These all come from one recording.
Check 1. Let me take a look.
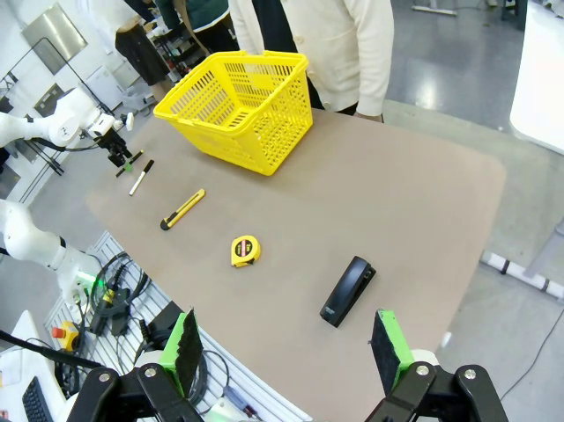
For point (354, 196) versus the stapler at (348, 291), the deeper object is point (354, 196).
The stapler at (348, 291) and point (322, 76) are 24.1 inches apart.
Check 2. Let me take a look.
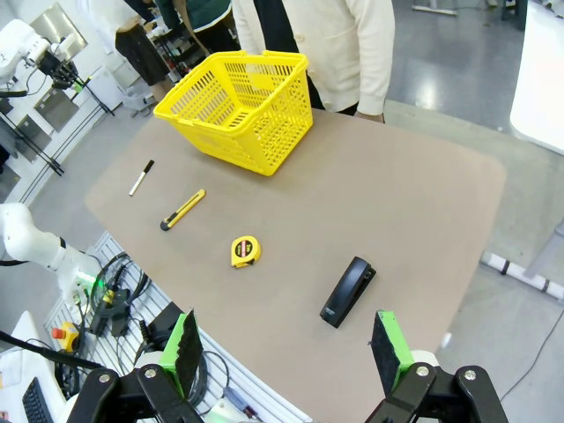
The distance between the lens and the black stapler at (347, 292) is 19.2 inches.
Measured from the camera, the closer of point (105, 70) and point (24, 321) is point (24, 321).
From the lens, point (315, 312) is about 21.0 inches away.
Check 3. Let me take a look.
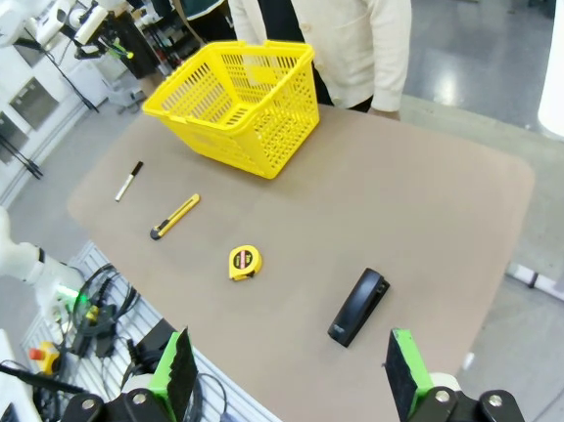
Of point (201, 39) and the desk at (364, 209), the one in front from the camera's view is the desk at (364, 209).
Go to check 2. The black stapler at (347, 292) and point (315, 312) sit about 3.1 inches from each other.
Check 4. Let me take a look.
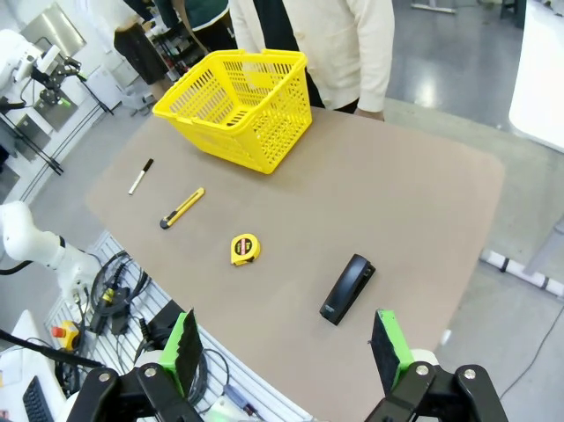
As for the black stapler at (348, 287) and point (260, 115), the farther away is point (260, 115).
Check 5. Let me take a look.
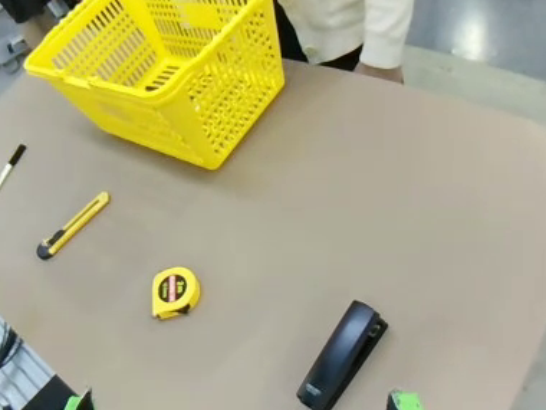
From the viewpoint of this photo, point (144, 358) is 23.5 inches away.
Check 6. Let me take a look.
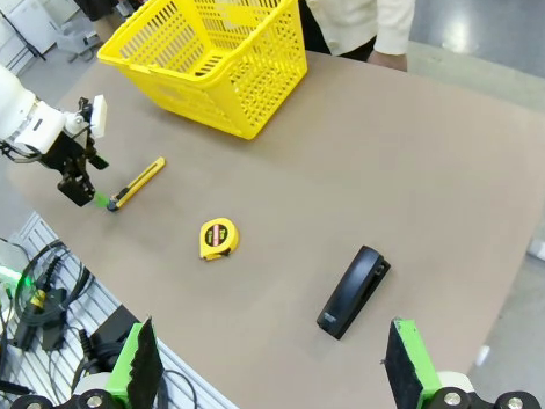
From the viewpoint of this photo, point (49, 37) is 148.6 inches away.
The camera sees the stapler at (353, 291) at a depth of 19.3 inches.
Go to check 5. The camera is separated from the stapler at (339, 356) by 19.1 inches.
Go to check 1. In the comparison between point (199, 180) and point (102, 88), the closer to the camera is point (199, 180).
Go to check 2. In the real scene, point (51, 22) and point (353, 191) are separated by 176.6 inches, point to point.
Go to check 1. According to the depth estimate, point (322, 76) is 32.5 inches from the camera.
